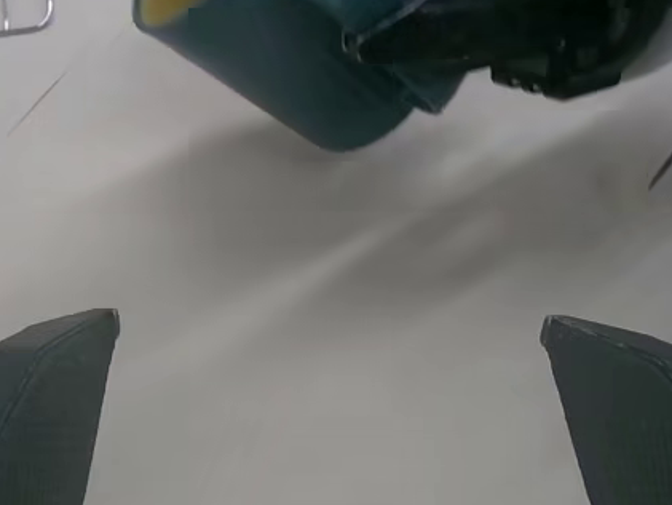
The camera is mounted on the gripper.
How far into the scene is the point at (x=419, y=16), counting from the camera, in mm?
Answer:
208
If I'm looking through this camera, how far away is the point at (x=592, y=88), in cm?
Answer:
22.9
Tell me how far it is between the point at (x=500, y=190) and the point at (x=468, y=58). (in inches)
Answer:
4.0
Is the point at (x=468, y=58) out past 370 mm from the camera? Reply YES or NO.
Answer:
NO.
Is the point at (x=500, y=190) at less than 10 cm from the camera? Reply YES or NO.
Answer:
NO.
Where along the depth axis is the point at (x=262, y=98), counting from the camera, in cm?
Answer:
24.0
